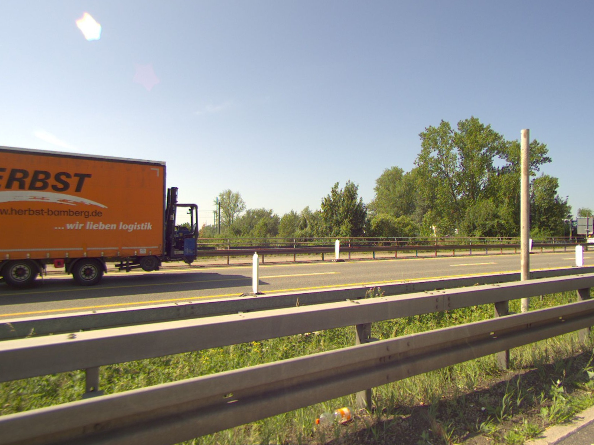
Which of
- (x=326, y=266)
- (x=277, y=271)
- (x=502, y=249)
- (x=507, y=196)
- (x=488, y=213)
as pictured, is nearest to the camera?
(x=277, y=271)

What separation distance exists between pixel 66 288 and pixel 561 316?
1177cm

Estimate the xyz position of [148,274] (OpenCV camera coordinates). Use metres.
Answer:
(-5.29, 1.80, 12.71)

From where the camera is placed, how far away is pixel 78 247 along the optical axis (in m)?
11.2

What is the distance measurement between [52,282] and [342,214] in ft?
80.7

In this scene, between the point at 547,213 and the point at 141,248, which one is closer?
the point at 141,248

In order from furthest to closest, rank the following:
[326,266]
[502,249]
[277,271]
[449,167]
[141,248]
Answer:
[449,167] → [502,249] → [326,266] → [277,271] → [141,248]

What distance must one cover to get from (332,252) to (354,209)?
8967 millimetres

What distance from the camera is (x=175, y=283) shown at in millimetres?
11984

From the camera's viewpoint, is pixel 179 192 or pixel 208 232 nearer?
pixel 179 192

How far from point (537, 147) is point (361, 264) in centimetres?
4218

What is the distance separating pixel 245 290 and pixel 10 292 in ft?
21.6

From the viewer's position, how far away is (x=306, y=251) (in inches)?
1010

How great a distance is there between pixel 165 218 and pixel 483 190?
5216 centimetres

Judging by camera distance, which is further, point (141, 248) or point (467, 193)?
point (467, 193)

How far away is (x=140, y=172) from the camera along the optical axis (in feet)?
40.0

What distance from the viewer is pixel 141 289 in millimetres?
10695

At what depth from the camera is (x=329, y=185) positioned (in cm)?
3405

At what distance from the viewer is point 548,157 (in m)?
48.6

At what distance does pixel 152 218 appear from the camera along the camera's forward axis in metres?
12.4

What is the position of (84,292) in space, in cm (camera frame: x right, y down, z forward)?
(-642, 203, 1065)

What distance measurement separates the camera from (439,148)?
58.2 m

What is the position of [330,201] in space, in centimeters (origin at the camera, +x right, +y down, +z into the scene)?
(305, -180, 3356)
